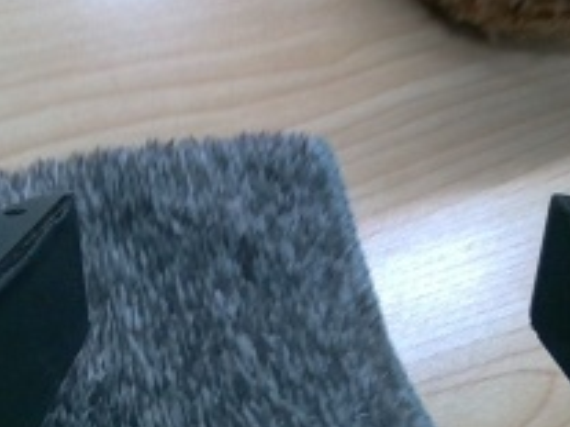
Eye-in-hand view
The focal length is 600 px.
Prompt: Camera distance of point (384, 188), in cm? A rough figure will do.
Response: 18 centimetres

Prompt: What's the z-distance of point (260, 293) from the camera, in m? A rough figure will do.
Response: 0.16 metres

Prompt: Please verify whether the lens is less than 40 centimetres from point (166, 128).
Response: yes

